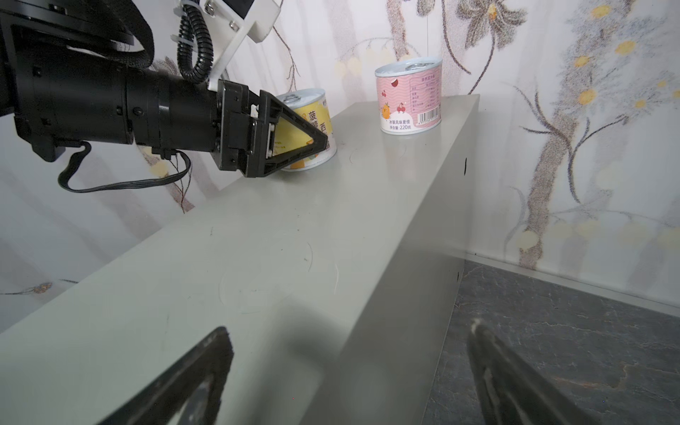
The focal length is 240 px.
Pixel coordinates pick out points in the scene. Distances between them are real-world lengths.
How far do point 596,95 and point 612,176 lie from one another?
12.9 cm

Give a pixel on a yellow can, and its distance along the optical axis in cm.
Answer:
(321, 119), 24.6 cm

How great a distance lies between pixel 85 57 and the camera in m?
0.156

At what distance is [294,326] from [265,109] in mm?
154

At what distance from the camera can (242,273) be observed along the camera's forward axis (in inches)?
6.15

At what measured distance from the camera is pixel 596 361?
36.3 centimetres

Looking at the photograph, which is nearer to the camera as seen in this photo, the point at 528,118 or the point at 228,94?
the point at 228,94

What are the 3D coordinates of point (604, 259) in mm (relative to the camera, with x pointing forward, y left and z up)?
(446, -475, -97)

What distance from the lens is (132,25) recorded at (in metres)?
0.164

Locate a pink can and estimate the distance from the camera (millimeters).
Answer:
(408,100), 260 millimeters

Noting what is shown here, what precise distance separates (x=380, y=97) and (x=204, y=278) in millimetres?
244

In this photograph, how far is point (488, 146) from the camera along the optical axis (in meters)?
0.457

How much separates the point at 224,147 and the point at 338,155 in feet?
0.397

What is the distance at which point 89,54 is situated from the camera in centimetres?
16.0

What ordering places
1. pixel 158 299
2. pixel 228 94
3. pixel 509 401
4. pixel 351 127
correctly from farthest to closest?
pixel 351 127 > pixel 228 94 > pixel 158 299 > pixel 509 401

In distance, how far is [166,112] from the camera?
0.595ft

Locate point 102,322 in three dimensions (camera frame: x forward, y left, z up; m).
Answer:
(0.146, 0.150, -0.068)

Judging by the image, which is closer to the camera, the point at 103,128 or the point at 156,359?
the point at 156,359

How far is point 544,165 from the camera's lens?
0.425 metres
